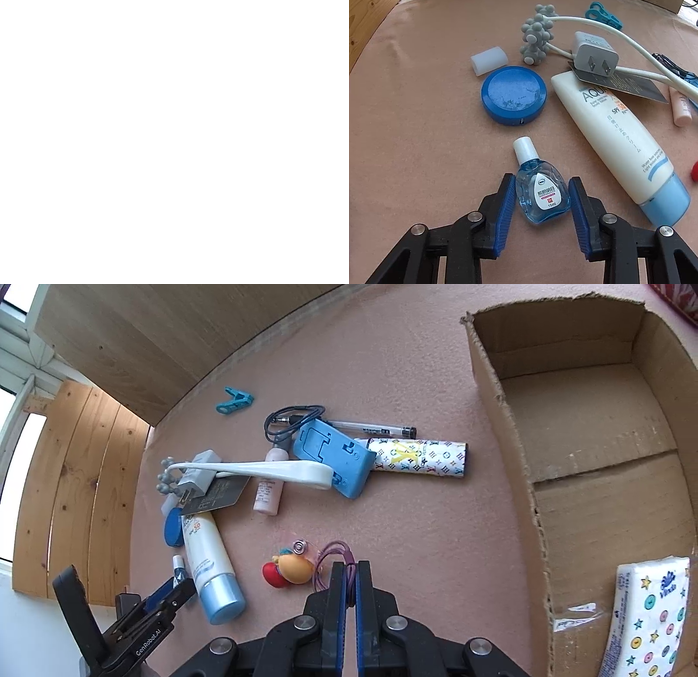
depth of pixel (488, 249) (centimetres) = 6.9
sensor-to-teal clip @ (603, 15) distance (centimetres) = 18.8
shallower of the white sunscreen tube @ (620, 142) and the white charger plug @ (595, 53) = white sunscreen tube
